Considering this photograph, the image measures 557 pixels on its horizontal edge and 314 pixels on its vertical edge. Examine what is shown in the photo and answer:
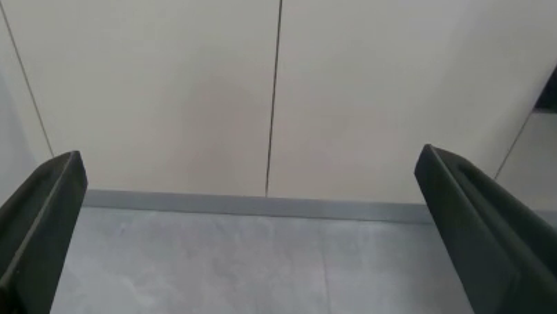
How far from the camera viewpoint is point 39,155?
837 mm

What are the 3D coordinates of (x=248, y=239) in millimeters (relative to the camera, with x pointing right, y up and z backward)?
(-67, -182, -982)

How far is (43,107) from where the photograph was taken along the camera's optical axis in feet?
2.51

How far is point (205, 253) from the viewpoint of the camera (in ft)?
3.11

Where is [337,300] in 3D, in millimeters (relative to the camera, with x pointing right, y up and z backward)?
(115, -283, -891)

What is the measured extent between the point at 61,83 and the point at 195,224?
423 mm

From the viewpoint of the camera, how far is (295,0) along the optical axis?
66.0 cm

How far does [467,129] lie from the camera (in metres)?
0.82

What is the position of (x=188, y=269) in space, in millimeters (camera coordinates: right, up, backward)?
(-187, -233, -915)

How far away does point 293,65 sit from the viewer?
0.73m

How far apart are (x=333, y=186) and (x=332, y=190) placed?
0.01 meters

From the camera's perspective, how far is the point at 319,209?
102.9cm

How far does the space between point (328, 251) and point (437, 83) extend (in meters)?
0.41

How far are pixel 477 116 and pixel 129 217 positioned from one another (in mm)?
723

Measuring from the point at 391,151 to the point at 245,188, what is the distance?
0.28 m

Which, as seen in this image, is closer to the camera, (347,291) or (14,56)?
(14,56)

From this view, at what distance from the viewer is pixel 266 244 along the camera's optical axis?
0.98 m

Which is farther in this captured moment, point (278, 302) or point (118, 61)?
point (278, 302)

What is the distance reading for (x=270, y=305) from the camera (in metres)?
0.87

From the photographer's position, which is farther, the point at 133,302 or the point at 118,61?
the point at 133,302

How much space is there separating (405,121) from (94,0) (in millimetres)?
536
